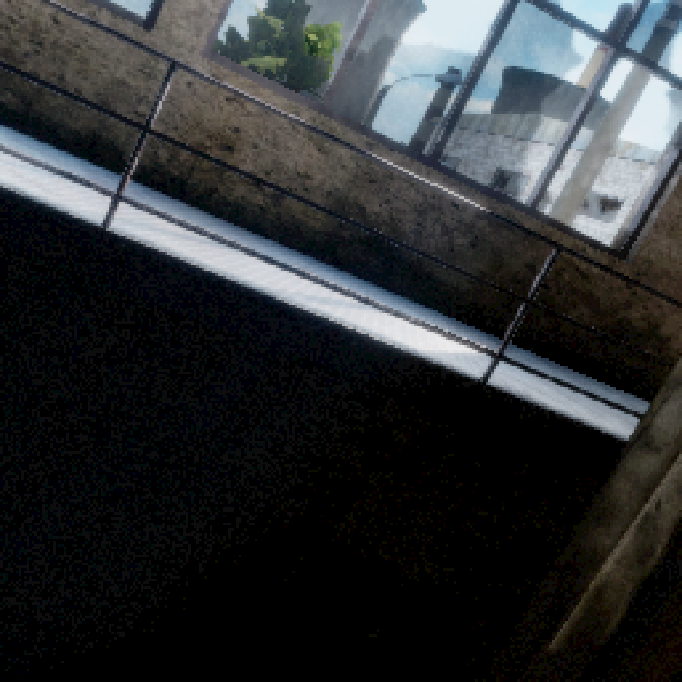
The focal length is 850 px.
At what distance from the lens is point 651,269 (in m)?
7.28

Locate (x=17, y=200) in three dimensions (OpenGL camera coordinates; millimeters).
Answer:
(-1187, 519, -2937)

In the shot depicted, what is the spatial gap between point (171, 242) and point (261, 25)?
65.4 ft

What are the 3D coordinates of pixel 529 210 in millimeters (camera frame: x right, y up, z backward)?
(1336, 981, -6785)

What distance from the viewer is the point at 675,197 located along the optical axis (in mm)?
7135

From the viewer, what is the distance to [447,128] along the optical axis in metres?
6.31

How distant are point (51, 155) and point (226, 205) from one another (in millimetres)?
1402

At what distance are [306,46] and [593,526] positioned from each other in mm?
19167

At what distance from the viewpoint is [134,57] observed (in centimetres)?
526

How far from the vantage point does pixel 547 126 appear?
41.9 metres

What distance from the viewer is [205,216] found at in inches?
217

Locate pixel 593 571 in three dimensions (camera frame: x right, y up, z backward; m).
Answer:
(1.07, -1.02, -4.11)

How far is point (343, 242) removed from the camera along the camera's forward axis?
6232mm

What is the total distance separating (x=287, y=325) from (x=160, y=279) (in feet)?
1.94

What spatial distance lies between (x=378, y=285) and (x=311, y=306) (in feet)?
9.10

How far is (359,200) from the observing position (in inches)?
243

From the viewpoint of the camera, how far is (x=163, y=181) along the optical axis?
5588mm
